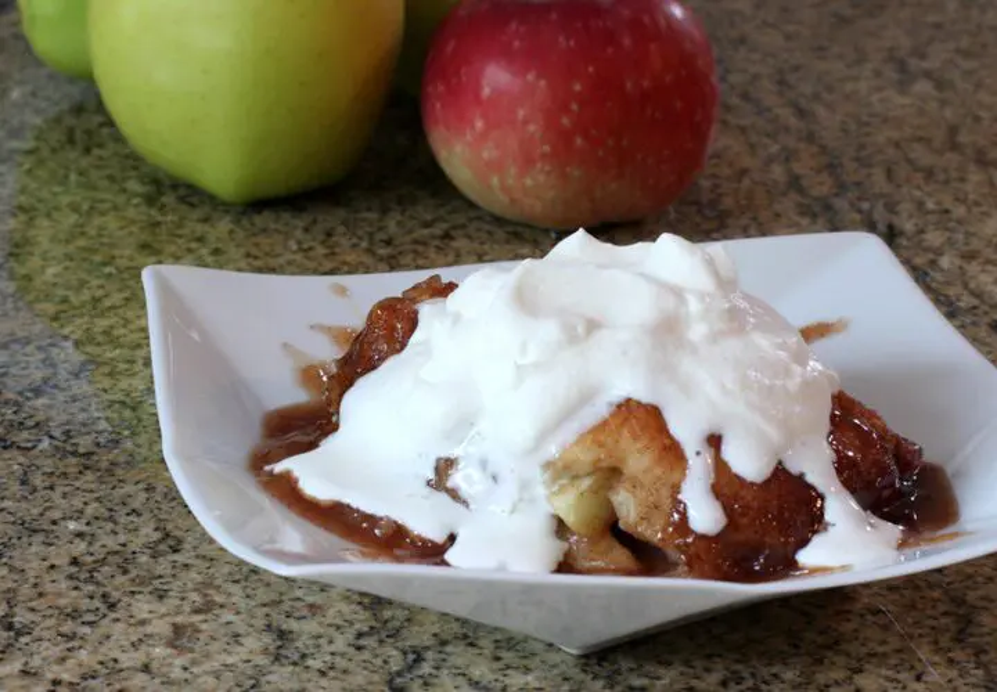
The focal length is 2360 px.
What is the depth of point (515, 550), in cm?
49.1
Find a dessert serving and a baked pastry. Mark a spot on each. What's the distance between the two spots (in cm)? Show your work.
Dessert serving: at (596, 431), depth ≈ 49.6 cm
Baked pastry: at (619, 458), depth ≈ 49.4 cm
Gap in the image plane ≈ 0.8 cm
Depth gap = 49.6 - 49.4 = 0.2 cm
Distance = √(gap in the image plane² + depth gap²) = √(0.8² + 0.2²) = 0.8 cm
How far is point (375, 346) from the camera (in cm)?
55.2
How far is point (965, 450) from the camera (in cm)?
54.3
